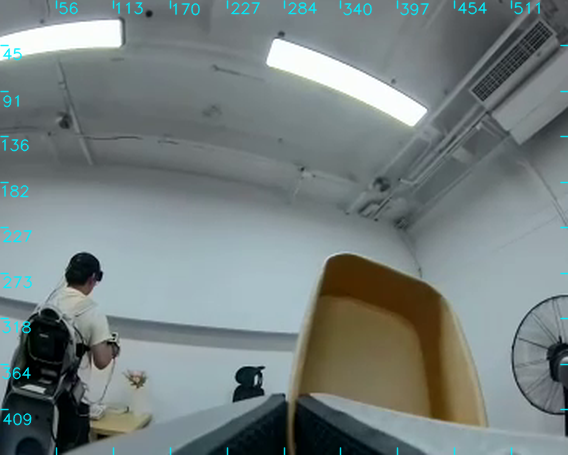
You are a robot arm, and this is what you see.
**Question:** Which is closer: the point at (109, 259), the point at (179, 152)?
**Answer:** The point at (109, 259)

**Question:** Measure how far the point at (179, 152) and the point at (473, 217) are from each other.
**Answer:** 10.7 feet

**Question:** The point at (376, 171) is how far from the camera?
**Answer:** 9.2 feet

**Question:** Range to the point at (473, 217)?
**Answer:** 7.4 feet

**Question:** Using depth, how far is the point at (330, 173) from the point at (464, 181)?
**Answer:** 5.5 feet

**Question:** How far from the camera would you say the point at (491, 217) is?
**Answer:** 6.8 feet

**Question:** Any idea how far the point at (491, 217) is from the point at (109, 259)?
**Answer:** 12.4 feet

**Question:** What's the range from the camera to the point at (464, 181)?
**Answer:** 8.1 feet

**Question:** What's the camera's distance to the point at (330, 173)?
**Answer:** 8.3 feet

